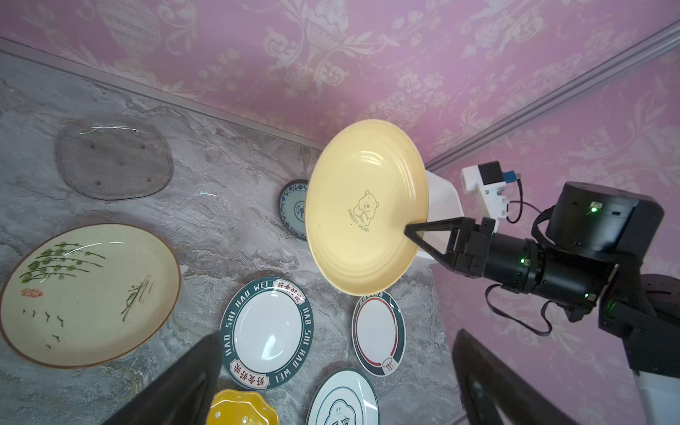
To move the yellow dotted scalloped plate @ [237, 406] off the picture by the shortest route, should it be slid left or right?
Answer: left
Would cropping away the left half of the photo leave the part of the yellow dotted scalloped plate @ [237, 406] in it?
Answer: no
